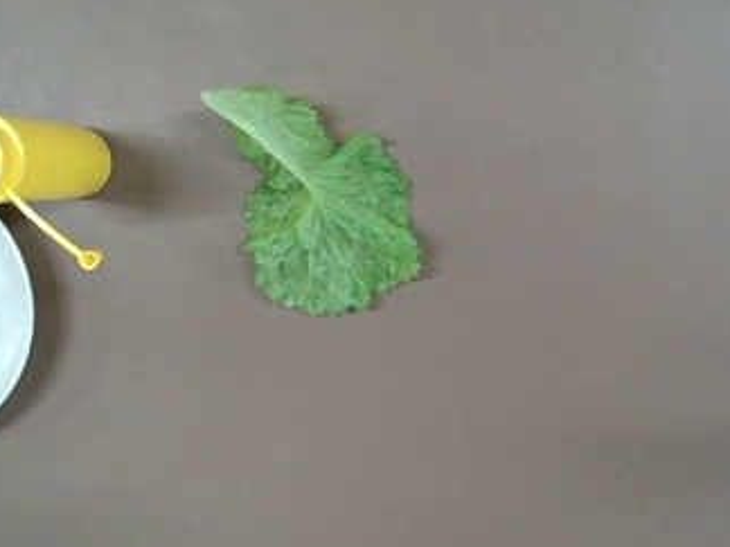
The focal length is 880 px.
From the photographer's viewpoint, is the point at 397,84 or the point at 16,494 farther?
the point at 16,494

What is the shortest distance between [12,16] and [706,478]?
56.2 centimetres

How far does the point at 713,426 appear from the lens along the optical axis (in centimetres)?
58.5

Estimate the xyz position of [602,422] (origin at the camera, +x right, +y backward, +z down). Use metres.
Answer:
(0.162, -0.590, 0.102)

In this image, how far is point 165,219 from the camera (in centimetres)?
59.3

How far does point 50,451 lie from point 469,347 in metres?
0.30

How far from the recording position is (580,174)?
22.47 inches

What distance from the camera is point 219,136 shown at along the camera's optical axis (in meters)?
0.58

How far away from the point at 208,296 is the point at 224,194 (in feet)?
0.23

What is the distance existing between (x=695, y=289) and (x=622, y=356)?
0.214 ft

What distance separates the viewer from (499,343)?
58.8cm

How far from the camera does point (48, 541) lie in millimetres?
627

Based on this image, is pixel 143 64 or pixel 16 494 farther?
pixel 16 494

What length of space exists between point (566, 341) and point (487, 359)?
0.05m

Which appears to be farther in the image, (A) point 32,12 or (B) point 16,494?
(B) point 16,494

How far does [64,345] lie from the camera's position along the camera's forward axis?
608 millimetres

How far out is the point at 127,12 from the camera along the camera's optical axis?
1.892ft

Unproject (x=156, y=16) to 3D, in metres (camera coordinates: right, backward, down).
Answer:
(-0.136, -0.576, -0.168)

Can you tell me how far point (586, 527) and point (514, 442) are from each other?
0.08m

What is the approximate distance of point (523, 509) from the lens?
0.60m

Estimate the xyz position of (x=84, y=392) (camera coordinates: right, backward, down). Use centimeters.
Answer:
(-19.5, -61.2, 8.4)
